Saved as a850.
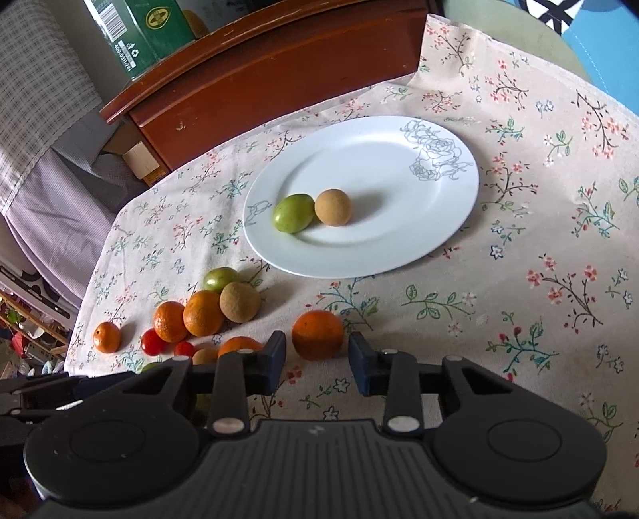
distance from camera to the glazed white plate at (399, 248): 19.0 cm.
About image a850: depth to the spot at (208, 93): 32.7 cm.
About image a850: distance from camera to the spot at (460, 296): 16.4 cm.
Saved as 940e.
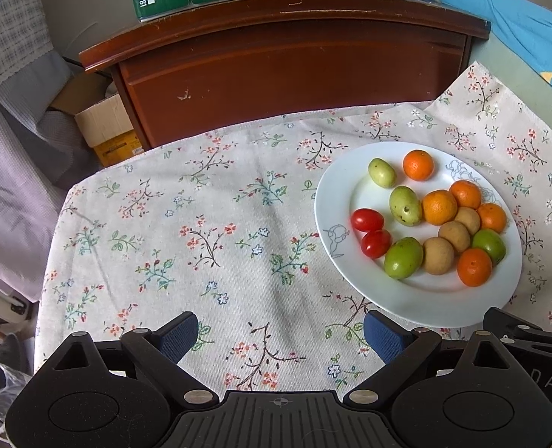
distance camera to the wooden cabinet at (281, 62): 27.6 cm.
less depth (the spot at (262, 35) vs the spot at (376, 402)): The spot at (376, 402).
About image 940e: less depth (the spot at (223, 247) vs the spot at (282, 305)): The spot at (282, 305).
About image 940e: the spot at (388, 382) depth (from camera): 6.2 cm.
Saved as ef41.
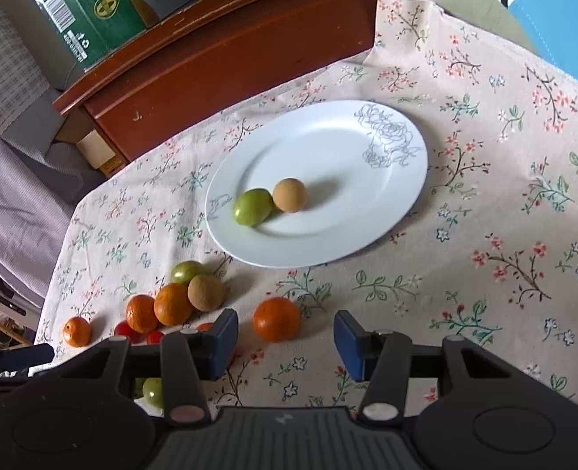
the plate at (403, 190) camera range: 23.6 cm.
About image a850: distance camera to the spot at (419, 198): 21.7 cm.
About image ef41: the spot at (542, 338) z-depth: 14.2 cm.
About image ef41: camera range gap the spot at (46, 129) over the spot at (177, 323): 27.9 cm.
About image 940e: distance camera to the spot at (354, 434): 4.4 cm.
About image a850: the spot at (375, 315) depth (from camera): 17.9 cm.
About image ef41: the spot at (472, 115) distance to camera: 26.5 cm.
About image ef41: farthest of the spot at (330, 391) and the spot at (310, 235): The spot at (310, 235).
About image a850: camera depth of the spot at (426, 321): 16.4 cm.
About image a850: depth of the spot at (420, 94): 30.4 cm.
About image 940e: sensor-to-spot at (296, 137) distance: 30.6 cm.
